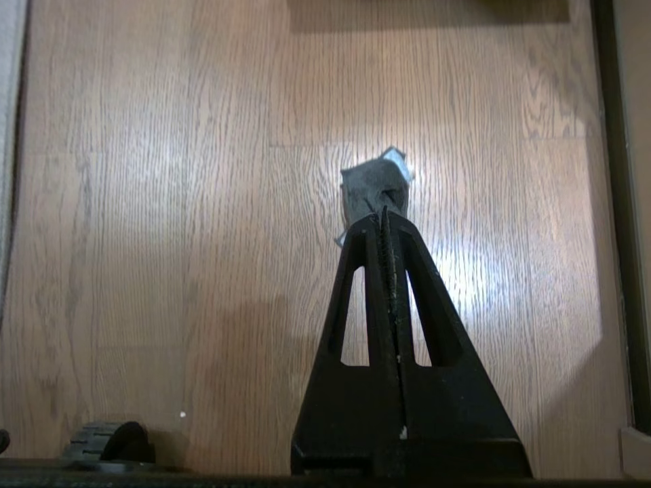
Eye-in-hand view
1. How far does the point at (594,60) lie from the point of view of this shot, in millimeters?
652 mm
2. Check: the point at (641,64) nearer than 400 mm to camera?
nope
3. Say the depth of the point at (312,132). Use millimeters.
667 mm
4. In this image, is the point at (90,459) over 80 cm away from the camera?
nope
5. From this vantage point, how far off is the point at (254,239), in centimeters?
65.2 cm
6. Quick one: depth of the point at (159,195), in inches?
26.4 in
